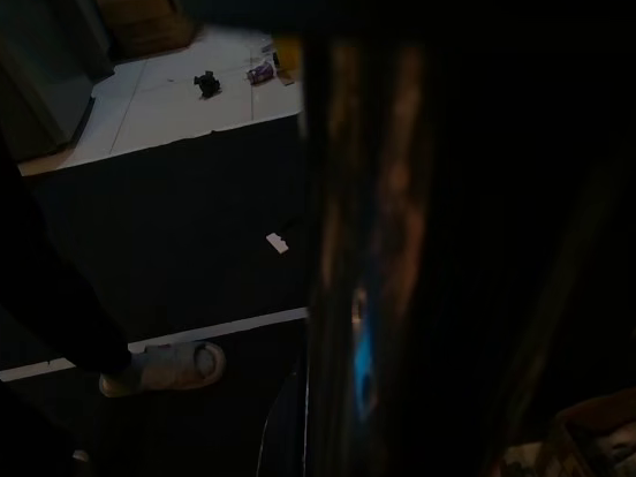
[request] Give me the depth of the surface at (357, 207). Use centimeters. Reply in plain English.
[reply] The z-distance from the camera to the surface at (357, 207) is 6 cm.
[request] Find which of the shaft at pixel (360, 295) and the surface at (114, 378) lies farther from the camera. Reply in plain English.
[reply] Out of the shaft at pixel (360, 295) and the surface at (114, 378), the one further from the camera is the surface at (114, 378).
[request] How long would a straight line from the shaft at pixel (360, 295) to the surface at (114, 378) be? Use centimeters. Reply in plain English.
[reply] The actual distance between the shaft at pixel (360, 295) and the surface at (114, 378) is close to 96 cm.
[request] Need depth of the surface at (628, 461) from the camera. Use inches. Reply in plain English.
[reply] The estimated depth of the surface at (628, 461) from the camera is 23 in.
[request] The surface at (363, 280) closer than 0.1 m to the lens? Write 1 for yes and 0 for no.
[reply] 1
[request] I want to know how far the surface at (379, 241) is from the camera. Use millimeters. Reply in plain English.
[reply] The distance between the lens and the surface at (379, 241) is 62 mm.
